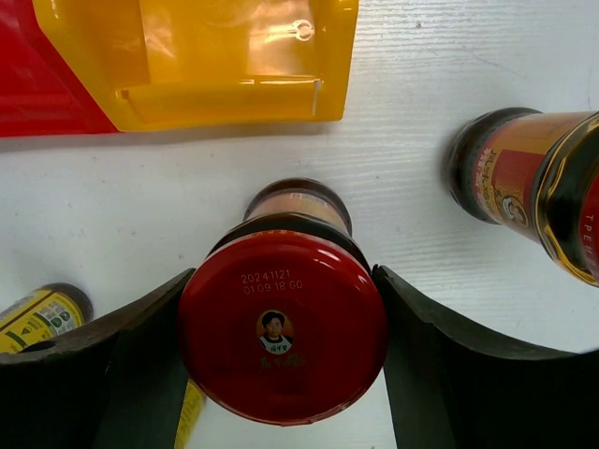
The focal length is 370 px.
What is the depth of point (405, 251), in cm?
24.2
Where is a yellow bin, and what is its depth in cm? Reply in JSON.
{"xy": [163, 65], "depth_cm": 21.0}
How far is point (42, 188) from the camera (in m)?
0.237
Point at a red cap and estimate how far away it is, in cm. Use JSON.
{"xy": [284, 337], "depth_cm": 10.8}
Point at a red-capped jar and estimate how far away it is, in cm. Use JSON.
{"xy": [522, 167], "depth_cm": 14.4}
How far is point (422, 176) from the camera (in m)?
0.229
